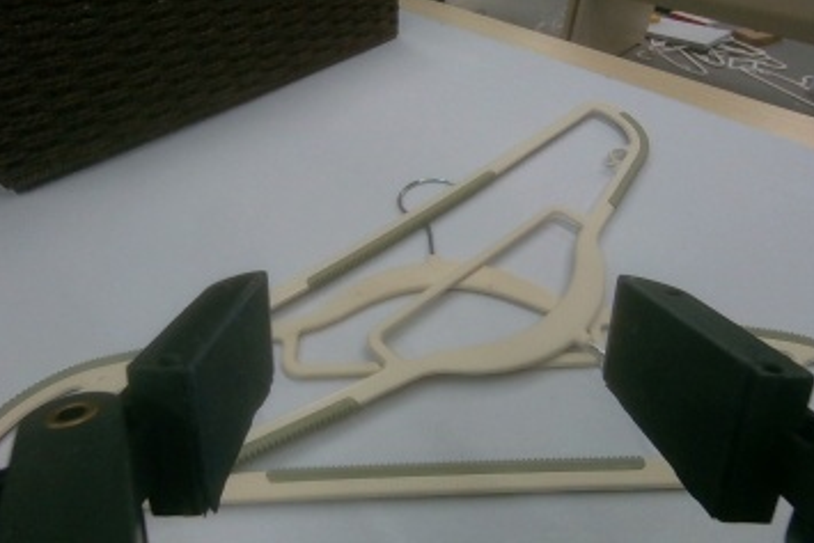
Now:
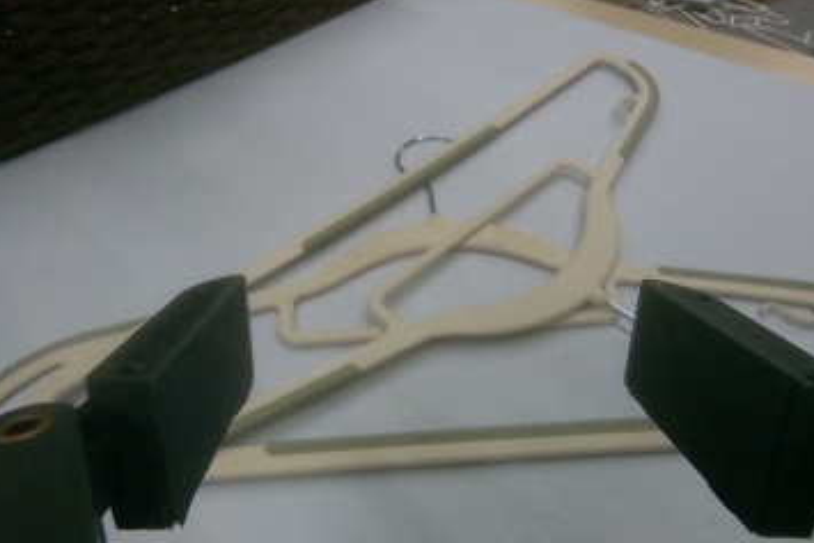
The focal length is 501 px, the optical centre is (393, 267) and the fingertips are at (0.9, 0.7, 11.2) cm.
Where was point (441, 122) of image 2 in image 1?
[441, 166]
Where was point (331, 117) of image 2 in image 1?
[337, 158]
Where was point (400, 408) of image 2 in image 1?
[394, 441]
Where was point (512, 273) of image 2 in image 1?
[504, 314]
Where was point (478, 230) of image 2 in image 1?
[473, 271]
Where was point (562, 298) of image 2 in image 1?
[550, 340]
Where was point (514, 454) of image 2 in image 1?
[499, 488]
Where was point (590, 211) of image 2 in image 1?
[579, 257]
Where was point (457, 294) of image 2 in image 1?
[452, 333]
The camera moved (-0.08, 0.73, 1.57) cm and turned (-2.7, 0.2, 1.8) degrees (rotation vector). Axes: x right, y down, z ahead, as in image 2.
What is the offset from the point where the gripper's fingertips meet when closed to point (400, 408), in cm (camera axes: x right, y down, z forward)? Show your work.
In image 1: (394, 441)
Lens distortion: small
Without the rotation = (394, 441) rotated by (2.7, -0.2, -1.8) degrees = (397, 415)
Parallax in y = 415 - 408 = 7 px, too small to triangulate
Estimated depth ≈ 19.9 cm
Right of the camera = (x - centre x) × depth / focal length = (400 - 393) × 19.9 / 501 = 0.3 cm
Down from the camera = (y - centre y) × depth / focal length = (408 - 267) × 19.9 / 501 = 5.6 cm
From the fingertips = (right, down, depth) - fingertips = (0.3, 5.6, 19.9) - (0.9, 0.7, 11.2) = (-0.6, 4.9, 8.7) cm
Is that point where the fingertips would close? no
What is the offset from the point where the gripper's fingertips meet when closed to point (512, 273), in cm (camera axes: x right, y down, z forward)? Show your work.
In image 1: (504, 314)
Lens distortion: small
Without the rotation = (504, 314) rotated by (2.7, -0.2, -1.8) degrees = (503, 287)
Parallax in y = 287 - 273 = 14 px
Pixels from centre = 287 - 267 = 20 px
Depth = (focal length × move down - pixels from centre × move ahead) / parallax = (501 × 0.73 - 20 × 1.57) / 14 = (365.73 - 31.4) / 14 = 334.33 / 14 = 23.9 cm
Right of the camera = (x - centre x) × depth / focal length = (512 - 393) × 23.9 / 501 = 5.7 cm
Down from the camera = (y - centre y) × depth / focal length = (273 - 267) × 23.9 / 501 = 0.3 cm
From the fingertips = (right, down, depth) - fingertips = (5.7, 0.3, 23.9) - (0.9, 0.7, 11.2) = (4.8, -0.4, 12.7) cm
Is that point where the fingertips would close? no
